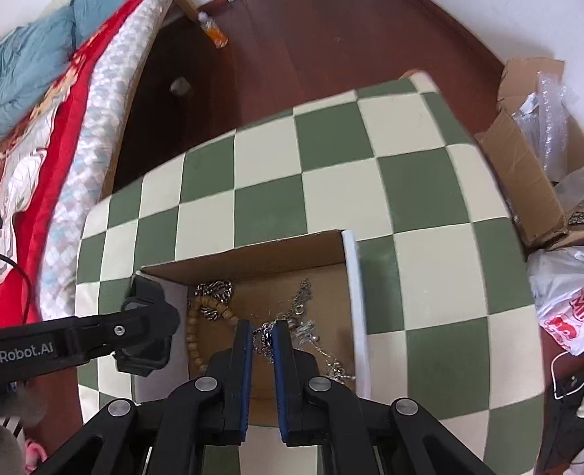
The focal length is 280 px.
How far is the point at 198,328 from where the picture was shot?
0.25 meters

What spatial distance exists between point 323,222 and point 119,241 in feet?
0.89

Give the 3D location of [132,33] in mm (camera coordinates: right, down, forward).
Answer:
(-524, -737, 677)

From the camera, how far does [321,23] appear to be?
39.37 inches

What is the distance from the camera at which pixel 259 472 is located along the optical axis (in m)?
0.19

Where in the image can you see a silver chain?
[264,335]

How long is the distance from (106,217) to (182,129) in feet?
2.60

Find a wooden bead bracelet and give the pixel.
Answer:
(194, 330)

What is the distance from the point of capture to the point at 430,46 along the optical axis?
0.79 m

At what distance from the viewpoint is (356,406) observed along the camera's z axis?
67 millimetres

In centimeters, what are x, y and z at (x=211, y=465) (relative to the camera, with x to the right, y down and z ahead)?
(-7.1, 22.0, 19.9)

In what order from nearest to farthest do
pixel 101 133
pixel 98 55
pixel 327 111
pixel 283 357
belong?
pixel 283 357 < pixel 327 111 < pixel 101 133 < pixel 98 55

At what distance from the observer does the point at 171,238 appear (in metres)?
0.29

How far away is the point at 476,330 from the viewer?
0.584ft

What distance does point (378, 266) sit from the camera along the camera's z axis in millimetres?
219

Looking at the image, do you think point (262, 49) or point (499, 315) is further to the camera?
point (262, 49)

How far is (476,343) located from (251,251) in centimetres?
18.8

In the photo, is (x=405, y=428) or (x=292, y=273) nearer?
(x=405, y=428)

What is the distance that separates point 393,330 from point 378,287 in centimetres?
3.6
